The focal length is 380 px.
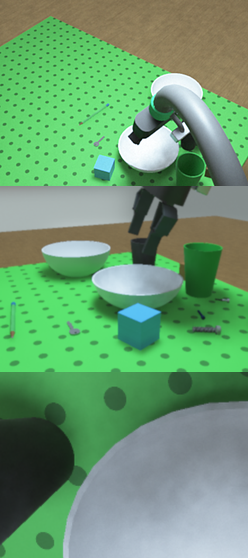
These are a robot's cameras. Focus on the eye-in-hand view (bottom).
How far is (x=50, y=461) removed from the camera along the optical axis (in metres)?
0.22

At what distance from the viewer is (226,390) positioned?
21.2 centimetres

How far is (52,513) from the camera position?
0.27 meters

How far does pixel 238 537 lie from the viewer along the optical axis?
228 millimetres

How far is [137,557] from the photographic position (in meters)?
0.24

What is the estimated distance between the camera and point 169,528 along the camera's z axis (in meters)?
0.24

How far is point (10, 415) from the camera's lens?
0.26 m

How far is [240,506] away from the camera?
222mm

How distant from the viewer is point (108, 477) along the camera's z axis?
0.668 ft
